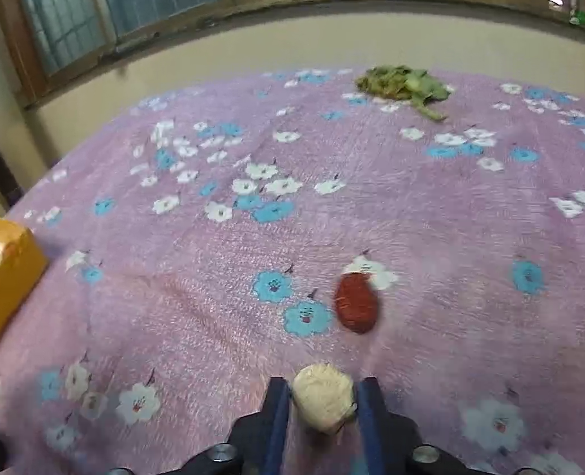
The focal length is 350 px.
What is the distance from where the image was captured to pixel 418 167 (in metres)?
0.24

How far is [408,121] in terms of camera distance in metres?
0.31

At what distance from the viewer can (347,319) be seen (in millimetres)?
146

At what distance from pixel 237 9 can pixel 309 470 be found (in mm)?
1331

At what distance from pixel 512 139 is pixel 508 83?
0.20m

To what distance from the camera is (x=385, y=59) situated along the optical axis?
0.99 metres

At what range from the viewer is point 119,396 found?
0.473 ft

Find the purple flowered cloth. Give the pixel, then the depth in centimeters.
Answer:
(436, 215), 20.0 centimeters

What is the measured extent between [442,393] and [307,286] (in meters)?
0.09

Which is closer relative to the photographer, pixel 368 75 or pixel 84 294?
pixel 84 294

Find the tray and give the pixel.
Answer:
(6, 283)

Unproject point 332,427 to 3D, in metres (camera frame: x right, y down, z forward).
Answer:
(0.013, 0.066, 0.107)

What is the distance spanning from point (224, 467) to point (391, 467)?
4.0cm

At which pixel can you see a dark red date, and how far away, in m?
(357, 302), 0.146 m

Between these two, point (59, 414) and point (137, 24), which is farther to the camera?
point (137, 24)

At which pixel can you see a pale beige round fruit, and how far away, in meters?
[324,398], 0.109 meters

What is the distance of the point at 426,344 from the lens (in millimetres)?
137

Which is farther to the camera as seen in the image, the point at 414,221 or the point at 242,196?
the point at 242,196

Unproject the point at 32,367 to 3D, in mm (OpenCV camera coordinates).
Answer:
(-175, 75, 171)

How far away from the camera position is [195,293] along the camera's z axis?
0.612 ft

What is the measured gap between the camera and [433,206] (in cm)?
20.7
